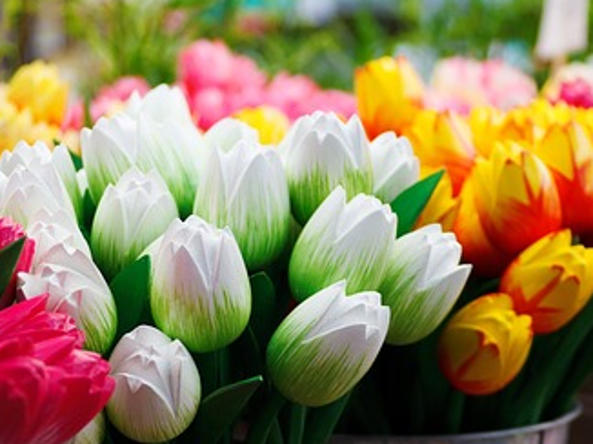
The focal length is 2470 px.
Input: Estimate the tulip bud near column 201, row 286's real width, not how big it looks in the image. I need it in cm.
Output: My estimate is 4.4 cm.
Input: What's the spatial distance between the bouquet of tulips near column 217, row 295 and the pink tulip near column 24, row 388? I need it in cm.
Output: Approximately 15.6 cm.
